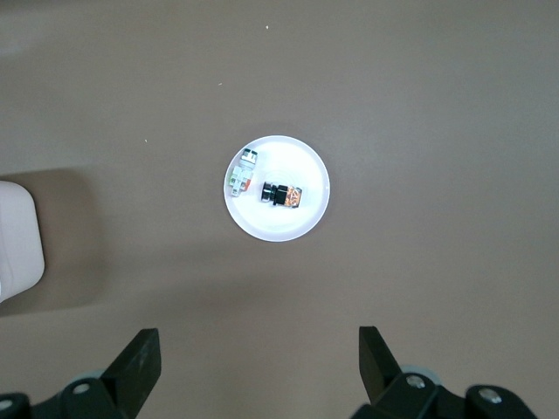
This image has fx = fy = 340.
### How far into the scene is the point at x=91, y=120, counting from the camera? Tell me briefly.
Maybe 606mm.

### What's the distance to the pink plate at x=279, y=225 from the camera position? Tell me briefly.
The camera is 610mm from the pink plate at x=279, y=225.

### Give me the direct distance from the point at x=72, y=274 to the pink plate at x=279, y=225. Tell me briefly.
It comes to 395mm.

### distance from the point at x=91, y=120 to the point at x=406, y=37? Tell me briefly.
Around 582mm, point to point.

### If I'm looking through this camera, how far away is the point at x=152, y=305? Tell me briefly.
About 622mm.

